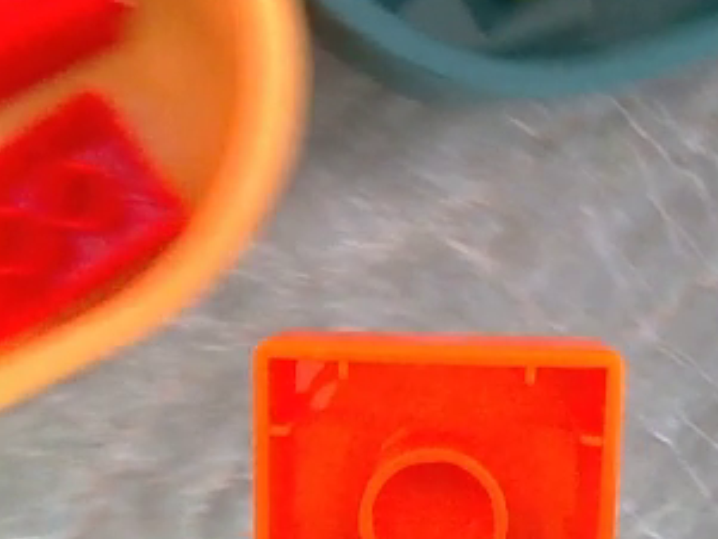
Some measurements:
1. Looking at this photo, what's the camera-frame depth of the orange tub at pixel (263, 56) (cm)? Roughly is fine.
about 15cm
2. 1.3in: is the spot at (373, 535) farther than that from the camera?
yep
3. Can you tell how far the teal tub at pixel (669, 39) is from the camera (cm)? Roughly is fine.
about 16cm
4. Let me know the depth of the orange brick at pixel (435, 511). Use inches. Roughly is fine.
about 3in
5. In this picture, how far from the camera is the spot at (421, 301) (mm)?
about 219mm
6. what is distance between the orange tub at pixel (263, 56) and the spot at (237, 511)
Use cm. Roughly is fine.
about 11cm
